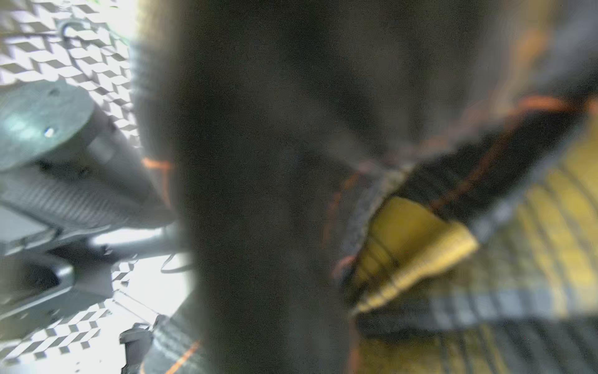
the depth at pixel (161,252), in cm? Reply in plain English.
The depth of pixel (161,252) is 16.7 centimetres.
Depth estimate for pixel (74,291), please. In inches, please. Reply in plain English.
In this image, the depth of pixel (74,291) is roughly 5.8 inches.
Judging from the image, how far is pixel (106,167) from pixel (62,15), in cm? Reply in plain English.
Straight-line distance, pixel (106,167) to pixel (62,15): 61.3 centimetres.
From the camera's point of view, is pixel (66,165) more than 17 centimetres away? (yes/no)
no
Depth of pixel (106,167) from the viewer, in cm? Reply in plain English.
Pixel (106,167) is at a depth of 11.3 centimetres.
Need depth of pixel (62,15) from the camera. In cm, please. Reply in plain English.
From the viewpoint of this photo, pixel (62,15) is 43.8 centimetres away.
